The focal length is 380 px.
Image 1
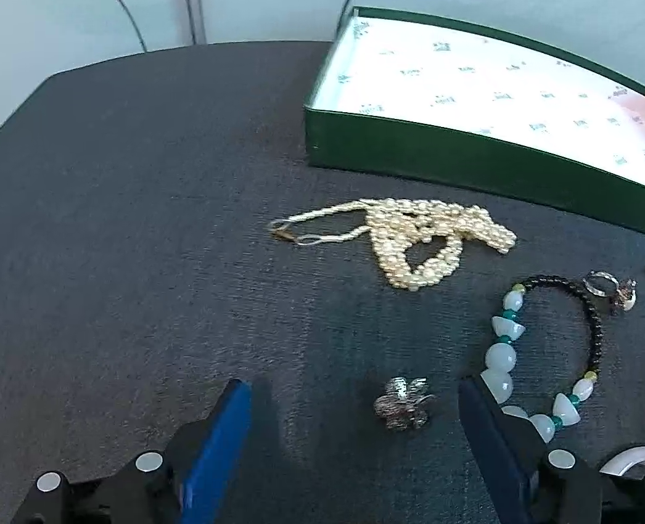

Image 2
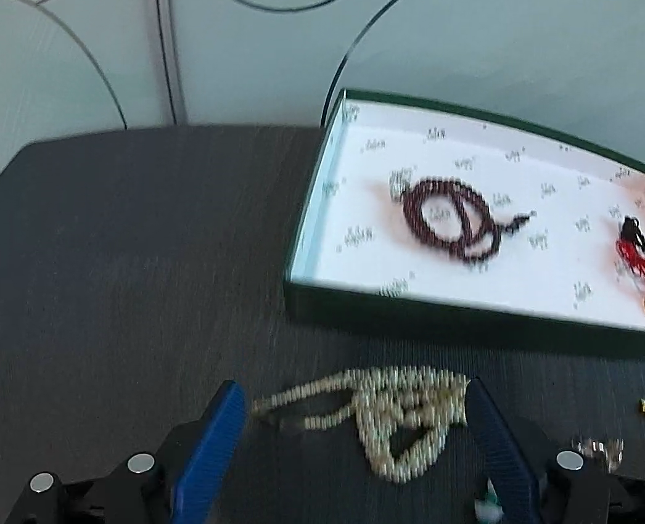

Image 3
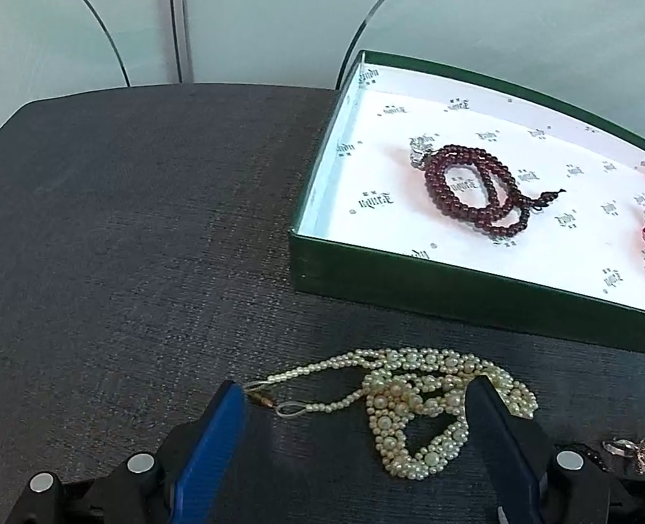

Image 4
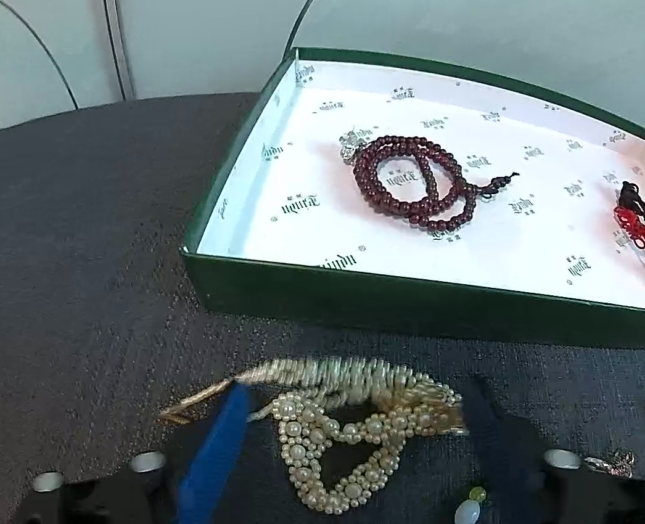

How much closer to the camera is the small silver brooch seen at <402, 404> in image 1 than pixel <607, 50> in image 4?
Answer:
11.0 centimetres.
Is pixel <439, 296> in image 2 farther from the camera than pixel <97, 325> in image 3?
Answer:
Yes.
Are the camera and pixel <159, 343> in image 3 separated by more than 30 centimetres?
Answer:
No.
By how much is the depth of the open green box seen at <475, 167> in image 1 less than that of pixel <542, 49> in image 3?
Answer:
7.8 centimetres.
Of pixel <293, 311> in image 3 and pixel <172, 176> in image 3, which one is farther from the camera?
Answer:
Pixel <172, 176> in image 3.
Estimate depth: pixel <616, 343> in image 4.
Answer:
13.4 centimetres.
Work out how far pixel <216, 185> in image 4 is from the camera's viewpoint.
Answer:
14.6 centimetres.
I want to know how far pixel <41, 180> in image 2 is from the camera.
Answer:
27.7 centimetres.
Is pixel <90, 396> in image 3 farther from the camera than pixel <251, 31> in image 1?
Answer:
No.
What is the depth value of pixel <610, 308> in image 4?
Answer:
11.2 centimetres.
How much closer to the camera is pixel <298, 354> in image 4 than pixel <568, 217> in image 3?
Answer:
6.9 centimetres.
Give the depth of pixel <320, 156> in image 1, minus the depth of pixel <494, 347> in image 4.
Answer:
5.2 centimetres.
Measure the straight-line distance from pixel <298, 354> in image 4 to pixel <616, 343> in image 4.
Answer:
14.6 centimetres.
